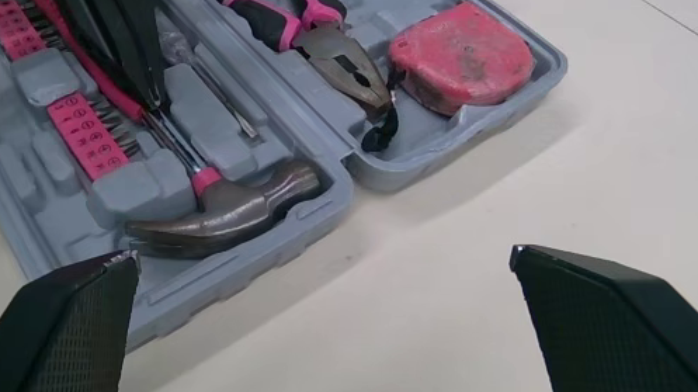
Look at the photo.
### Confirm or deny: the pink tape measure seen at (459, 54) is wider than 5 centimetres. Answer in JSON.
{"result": true}

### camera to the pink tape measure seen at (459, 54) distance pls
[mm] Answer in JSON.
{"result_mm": 255}

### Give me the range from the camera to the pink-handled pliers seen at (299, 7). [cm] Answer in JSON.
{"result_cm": 27.9}

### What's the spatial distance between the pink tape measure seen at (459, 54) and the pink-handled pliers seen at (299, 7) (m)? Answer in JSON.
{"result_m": 0.083}

